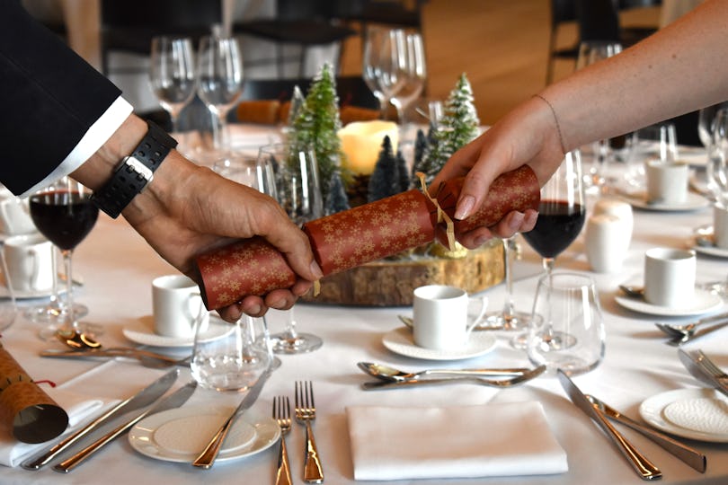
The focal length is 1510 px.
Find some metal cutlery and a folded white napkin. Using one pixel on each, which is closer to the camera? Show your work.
Metal cutlery: at (457, 380), depth ~ 145.6 cm
Folded white napkin: at (452, 441), depth ~ 132.0 cm
Depths: 132.0 < 145.6
Answer: folded white napkin
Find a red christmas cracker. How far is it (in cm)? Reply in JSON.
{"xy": [356, 236], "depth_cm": 139.1}
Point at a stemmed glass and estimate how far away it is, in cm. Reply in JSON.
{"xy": [301, 212], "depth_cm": 164.3}
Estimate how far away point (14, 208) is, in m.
2.009
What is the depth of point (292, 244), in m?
1.396
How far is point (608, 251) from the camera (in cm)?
181.2
